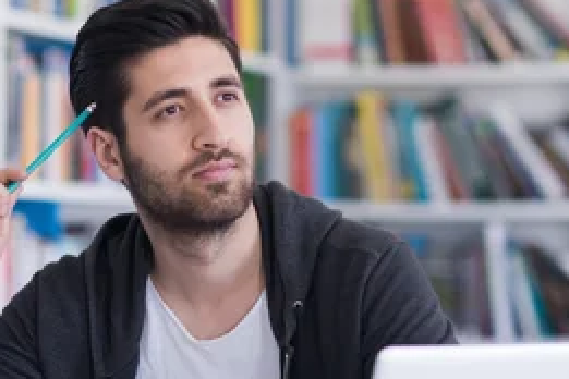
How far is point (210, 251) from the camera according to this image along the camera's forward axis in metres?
2.31

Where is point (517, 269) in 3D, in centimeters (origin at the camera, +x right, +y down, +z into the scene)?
(65, 22, 545)

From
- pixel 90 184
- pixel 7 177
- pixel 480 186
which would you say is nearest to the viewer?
pixel 7 177

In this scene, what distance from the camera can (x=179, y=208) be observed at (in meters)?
2.28

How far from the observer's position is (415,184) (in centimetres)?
555

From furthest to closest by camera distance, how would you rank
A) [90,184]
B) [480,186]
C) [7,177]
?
[480,186], [90,184], [7,177]

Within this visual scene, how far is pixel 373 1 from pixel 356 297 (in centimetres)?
344

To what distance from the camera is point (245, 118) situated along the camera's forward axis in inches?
90.9

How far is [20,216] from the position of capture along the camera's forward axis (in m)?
4.51

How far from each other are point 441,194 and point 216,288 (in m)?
3.21

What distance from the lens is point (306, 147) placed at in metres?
5.64

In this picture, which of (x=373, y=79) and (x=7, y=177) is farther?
(x=373, y=79)

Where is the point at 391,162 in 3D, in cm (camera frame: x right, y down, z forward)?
(31, -8, 558)

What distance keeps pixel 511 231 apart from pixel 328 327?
352 centimetres

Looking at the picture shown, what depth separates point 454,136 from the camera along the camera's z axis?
18.0 ft

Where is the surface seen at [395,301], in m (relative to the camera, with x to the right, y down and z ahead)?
(0.13, 0.13, 2.24)

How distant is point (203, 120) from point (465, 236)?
3.52 m

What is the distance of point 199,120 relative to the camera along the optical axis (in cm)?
228

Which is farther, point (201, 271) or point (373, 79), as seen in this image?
point (373, 79)

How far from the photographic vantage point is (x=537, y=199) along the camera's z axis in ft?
18.0

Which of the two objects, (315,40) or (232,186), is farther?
(315,40)

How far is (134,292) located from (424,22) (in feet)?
10.9

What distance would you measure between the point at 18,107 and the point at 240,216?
7.15 feet
